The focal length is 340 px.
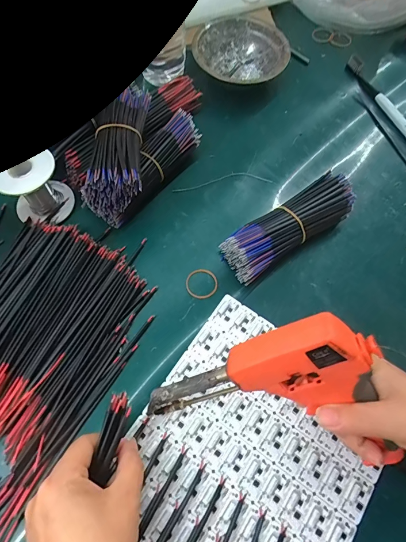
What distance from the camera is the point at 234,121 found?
1.438 feet

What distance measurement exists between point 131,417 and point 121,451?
39 millimetres

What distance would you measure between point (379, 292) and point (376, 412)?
170 millimetres

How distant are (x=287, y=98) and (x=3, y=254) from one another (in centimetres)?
39.9

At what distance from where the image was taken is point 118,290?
348 millimetres

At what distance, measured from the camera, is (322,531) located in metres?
0.276

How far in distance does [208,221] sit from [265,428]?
0.221 metres

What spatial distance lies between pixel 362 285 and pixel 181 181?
0.771 feet

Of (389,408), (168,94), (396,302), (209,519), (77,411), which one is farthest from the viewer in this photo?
(168,94)

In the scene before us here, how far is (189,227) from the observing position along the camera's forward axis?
1.262ft

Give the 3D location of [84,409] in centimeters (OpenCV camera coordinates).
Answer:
(-10.8, 12.6, 30.8)

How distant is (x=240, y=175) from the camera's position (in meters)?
0.410

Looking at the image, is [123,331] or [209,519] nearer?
[209,519]

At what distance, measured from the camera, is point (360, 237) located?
1.253 feet

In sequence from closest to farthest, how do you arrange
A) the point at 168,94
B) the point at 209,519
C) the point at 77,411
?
the point at 209,519 → the point at 77,411 → the point at 168,94

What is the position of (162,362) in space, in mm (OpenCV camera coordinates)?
(-39, 88, 326)

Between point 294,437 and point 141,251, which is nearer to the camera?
point 294,437

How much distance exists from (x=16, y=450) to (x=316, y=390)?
25.1 centimetres

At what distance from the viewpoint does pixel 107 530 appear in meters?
0.207

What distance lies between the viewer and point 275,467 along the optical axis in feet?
0.964

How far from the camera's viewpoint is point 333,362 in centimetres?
21.3

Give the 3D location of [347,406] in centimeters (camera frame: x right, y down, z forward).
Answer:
(9.8, 9.2, 23.0)

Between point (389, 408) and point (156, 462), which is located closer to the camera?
point (389, 408)
